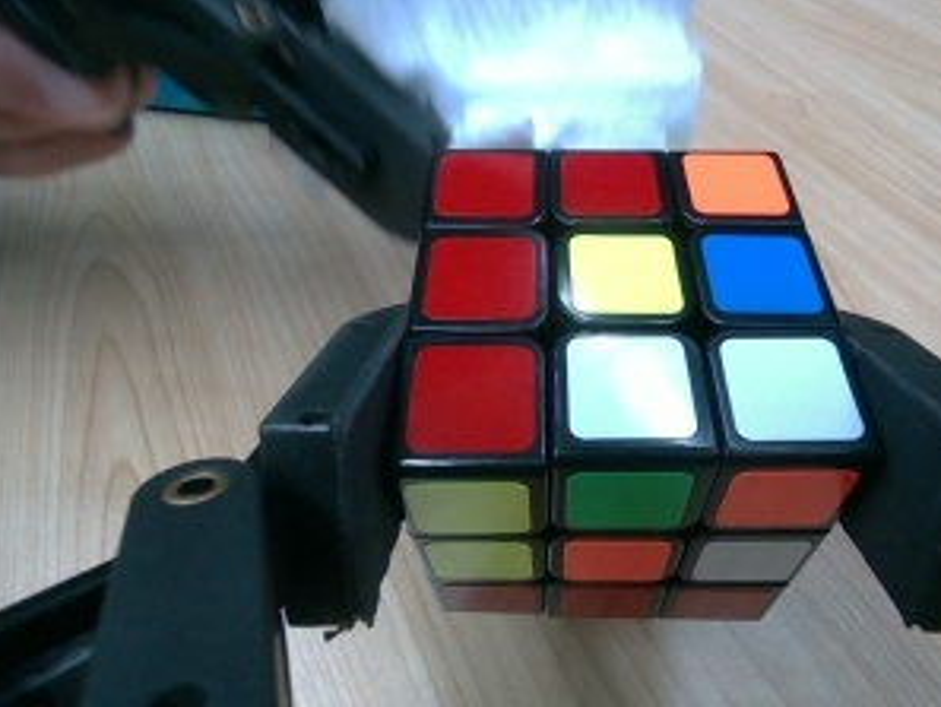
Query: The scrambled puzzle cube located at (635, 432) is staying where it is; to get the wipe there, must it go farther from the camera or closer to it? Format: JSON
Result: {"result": "closer"}
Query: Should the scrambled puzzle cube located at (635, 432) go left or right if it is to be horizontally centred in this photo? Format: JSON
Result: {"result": "left"}
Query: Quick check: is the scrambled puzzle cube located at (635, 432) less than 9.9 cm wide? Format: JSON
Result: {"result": true}
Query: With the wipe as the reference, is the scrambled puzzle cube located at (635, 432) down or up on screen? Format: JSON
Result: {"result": "down"}
